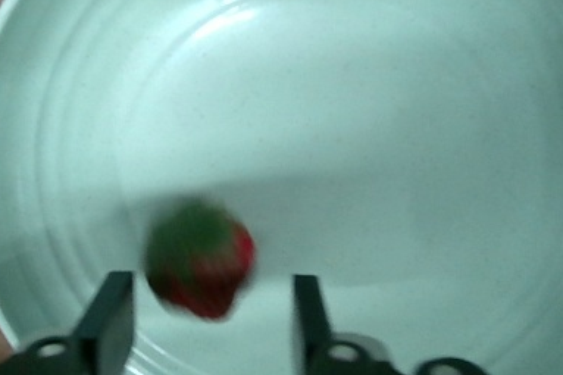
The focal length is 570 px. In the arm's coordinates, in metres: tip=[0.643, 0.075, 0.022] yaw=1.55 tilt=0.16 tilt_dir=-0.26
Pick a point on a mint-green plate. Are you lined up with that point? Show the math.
Mint-green plate: at (434, 16)
Spot straight below the gripper: (211, 325)
Error right in the picture ≈ 0.063 m
Error up in the picture ≈ 0.086 m
Picture right, in the arm's axes = (cos(yaw), sin(yaw)) = (cos(1.55), sin(1.55)) = (0.021, 1.000)
Picture up, in the arm's axes = (-sin(yaw), cos(yaw)) = (-1.000, 0.021)
Move = error right × picture right + error up × picture up = 0.063 × (0.021, 1.000) + 0.086 × (-1.000, 0.021) = (-0.085, 0.065) m
New position = tip + move = (0.643, 0.075) + (-0.085, 0.065) = (0.558, 0.140) m
Distance to move = √((-0.085)² + 0.065²) = 0.107 m
Lined up (within 0.02 m)? 0.107 ≥ 0.02, so no
